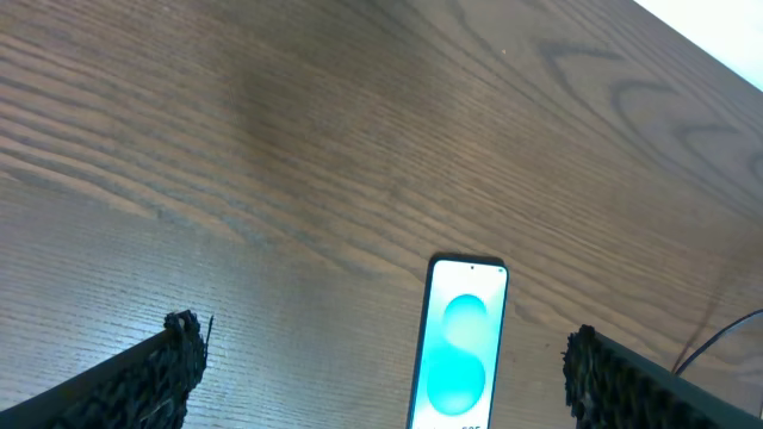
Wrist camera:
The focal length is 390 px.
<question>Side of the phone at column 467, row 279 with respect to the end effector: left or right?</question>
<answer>Right.</answer>
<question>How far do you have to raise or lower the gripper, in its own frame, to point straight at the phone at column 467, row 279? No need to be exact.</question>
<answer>12 centimetres down.</answer>
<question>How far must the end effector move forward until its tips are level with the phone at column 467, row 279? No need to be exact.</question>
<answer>Approx. 20 centimetres.</answer>
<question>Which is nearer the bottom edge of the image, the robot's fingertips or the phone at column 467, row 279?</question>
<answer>The robot's fingertips.</answer>
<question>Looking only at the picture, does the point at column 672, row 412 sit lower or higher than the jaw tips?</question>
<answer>Lower.</answer>
